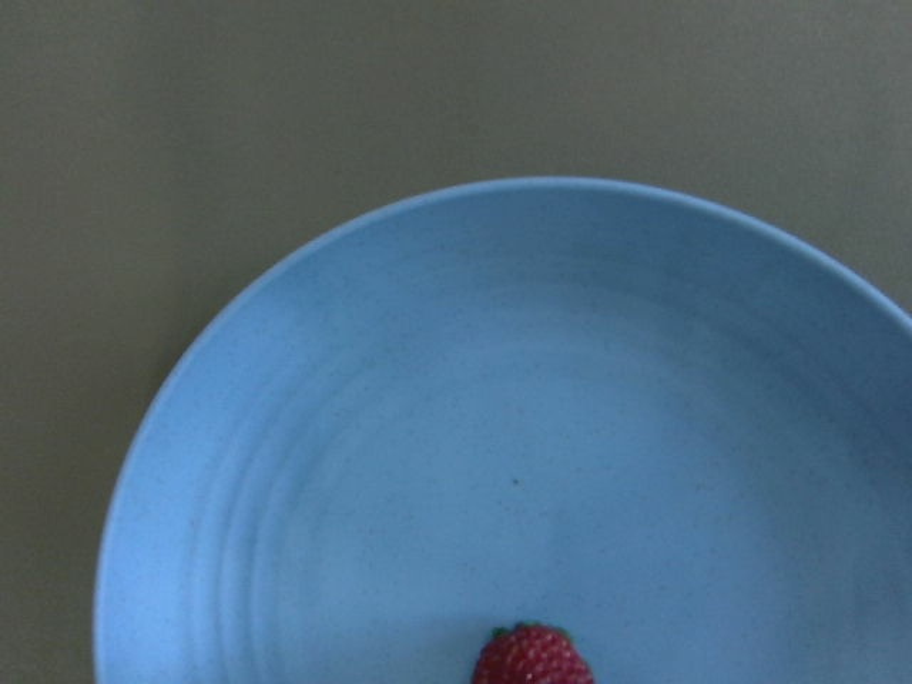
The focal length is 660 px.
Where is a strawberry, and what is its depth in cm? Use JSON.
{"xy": [527, 654], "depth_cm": 17.2}
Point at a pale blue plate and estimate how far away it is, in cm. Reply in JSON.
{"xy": [600, 409], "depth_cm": 17.6}
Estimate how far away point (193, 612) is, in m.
0.175
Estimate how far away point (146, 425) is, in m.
0.164
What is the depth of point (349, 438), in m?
0.185
